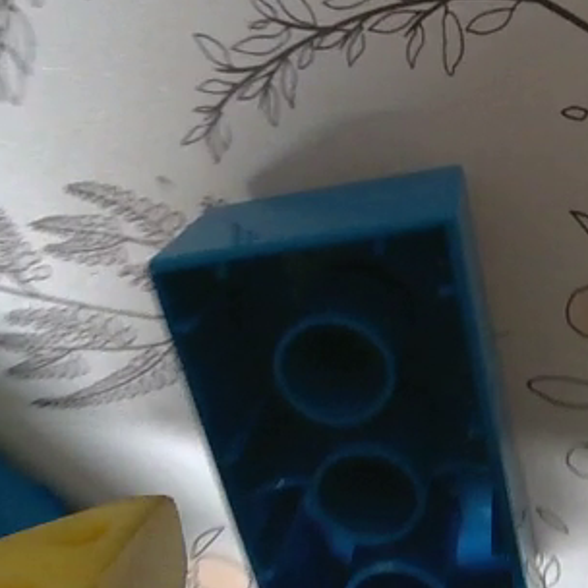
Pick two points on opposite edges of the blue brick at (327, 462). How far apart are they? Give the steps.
Real span ≈ 3.1 cm
Endpoints: (221, 480), (500, 435)
Span in the image = √((500 − 221)² + (480 − 435)²) = 283 px
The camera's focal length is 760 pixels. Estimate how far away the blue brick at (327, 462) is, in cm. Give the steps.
Depth = focal length × real span ÷ span in the image = 760 × 3.1 ÷ 283 = 8.3 cm
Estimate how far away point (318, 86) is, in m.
0.090
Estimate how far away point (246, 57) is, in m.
0.090
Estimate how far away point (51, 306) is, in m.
0.105
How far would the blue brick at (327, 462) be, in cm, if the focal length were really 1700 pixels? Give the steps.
Depth = focal length × real span ÷ span in the image = 1700 × 3.1 ÷ 283 = 18.6 cm
